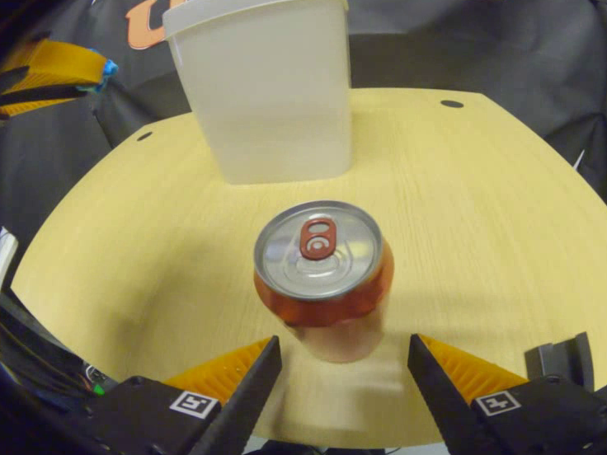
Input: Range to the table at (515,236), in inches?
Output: Looks like 7.9 inches.
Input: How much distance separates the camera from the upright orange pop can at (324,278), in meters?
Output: I'd estimate 0.102 meters.
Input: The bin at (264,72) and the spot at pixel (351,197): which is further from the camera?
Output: The spot at pixel (351,197) lies farther out.
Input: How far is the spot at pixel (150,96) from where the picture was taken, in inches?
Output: 27.3 inches, roughly.
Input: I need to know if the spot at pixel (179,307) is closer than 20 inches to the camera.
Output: Yep.
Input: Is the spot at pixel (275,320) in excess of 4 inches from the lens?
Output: Yep.
